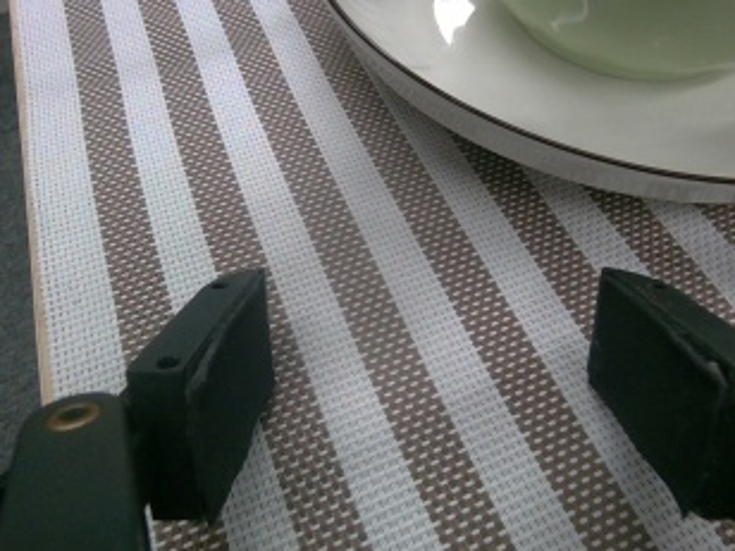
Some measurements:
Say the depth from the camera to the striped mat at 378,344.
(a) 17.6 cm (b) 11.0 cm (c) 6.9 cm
b
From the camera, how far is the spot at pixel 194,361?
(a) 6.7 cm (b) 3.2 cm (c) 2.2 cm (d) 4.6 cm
a
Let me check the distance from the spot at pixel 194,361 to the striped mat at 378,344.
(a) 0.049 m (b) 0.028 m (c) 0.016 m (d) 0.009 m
a
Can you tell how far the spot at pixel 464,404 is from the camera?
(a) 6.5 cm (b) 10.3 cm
b
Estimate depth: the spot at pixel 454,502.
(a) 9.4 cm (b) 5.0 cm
a
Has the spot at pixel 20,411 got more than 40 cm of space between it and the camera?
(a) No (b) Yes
b
